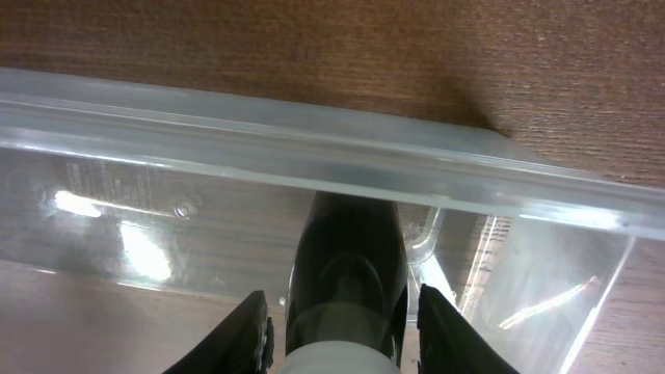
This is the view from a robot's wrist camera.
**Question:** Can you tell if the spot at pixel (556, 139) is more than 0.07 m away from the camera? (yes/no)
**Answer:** yes

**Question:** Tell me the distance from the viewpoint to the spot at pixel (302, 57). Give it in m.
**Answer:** Estimated at 0.14 m.

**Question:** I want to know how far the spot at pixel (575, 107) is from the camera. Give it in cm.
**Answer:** I'd estimate 14 cm.

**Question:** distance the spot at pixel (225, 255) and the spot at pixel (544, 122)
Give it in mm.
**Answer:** roughly 164 mm

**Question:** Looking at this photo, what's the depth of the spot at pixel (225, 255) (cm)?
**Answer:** Depth: 18 cm.

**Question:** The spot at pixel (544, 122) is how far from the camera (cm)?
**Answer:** That's 14 cm.

